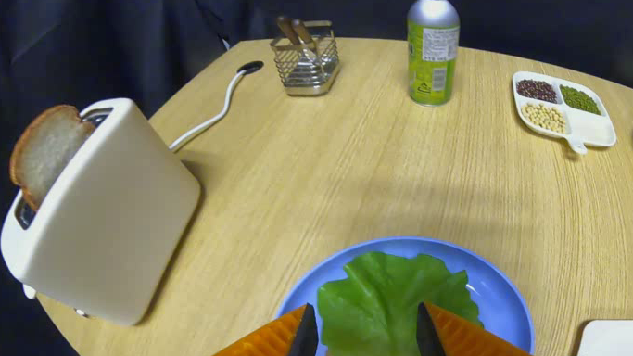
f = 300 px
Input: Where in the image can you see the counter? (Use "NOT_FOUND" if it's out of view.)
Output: (359, 155)
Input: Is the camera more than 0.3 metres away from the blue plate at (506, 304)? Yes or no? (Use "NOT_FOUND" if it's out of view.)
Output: No
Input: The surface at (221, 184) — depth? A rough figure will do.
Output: Roughly 0.39 metres.
